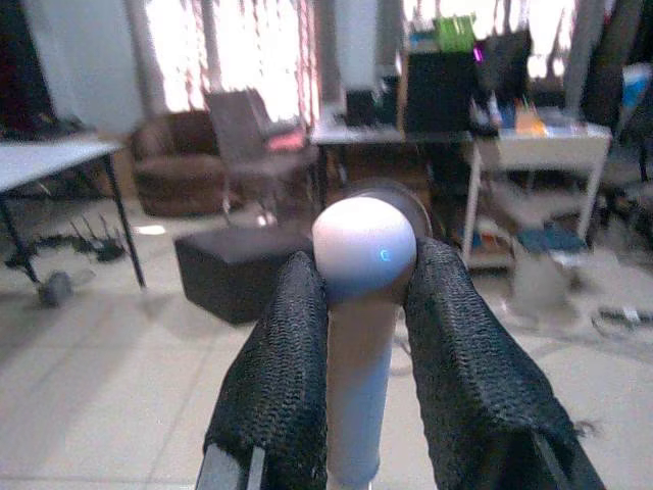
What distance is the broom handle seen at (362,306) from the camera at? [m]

0.096 meters

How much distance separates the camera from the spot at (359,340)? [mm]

105 millimeters

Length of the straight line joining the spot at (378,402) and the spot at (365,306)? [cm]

3.7 centimeters

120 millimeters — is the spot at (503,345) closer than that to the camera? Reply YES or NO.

YES

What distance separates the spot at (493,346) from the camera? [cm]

6.3 centimeters

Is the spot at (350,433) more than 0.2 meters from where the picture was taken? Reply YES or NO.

NO

